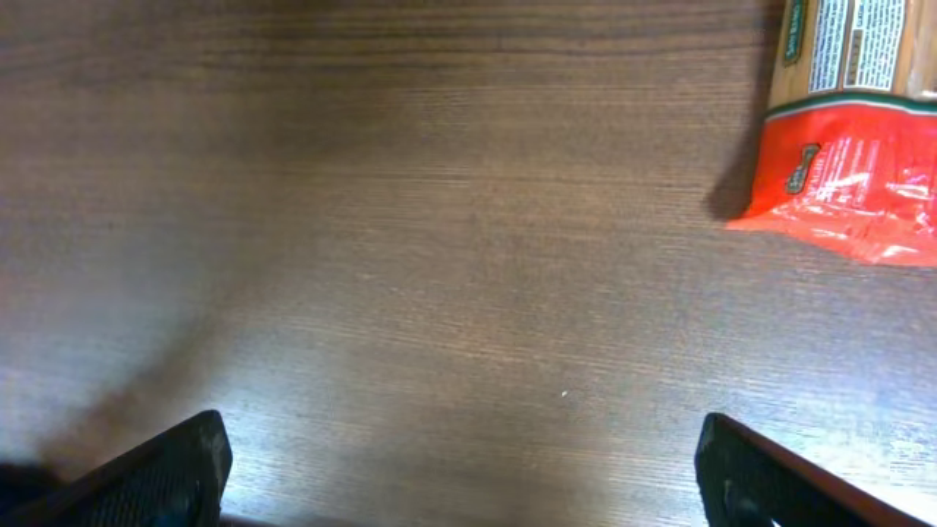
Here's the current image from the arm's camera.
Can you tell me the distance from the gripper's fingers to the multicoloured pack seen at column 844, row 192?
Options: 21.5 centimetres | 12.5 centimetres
21.5 centimetres

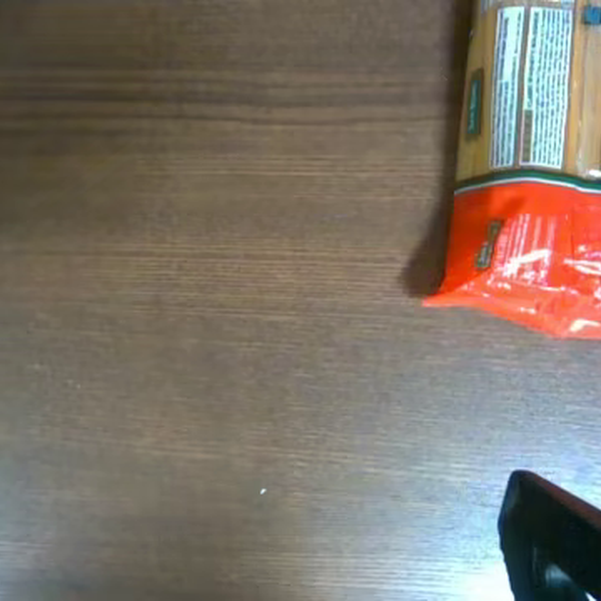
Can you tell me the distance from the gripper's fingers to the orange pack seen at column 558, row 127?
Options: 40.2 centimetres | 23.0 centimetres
23.0 centimetres

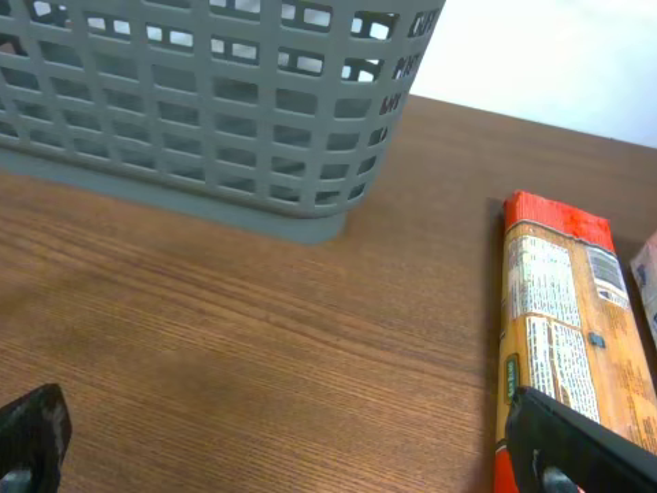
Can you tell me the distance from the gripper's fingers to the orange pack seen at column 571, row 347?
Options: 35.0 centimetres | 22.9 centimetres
22.9 centimetres

